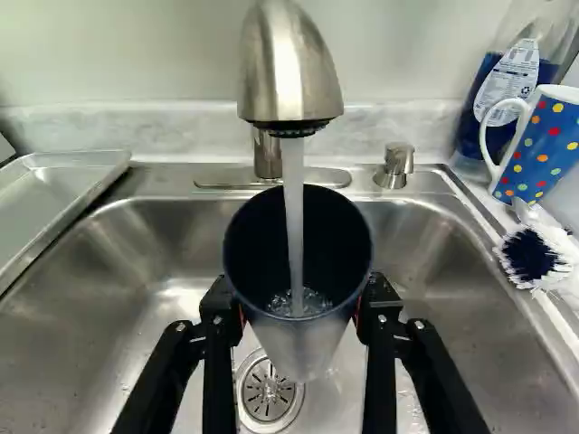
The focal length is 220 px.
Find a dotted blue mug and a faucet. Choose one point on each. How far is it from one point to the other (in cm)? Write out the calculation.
Dotted blue mug: at (541, 153), depth ≈ 25.2 cm
Faucet: at (391, 174), depth ≈ 34.2 cm
Offset across the image ≈ 14.7 cm
Depth offset = 34.2 - 25.2 = 9.0 cm
Distance = √(offset across the image² + depth offset²) = √(14.7² + 9.0²) = 17.2 cm
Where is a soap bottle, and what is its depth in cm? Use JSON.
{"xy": [531, 53], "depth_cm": 25.1}
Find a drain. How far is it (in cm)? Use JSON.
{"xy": [270, 398], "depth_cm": 33.5}
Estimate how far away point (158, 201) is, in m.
0.34
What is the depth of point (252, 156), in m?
0.42
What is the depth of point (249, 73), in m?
0.10
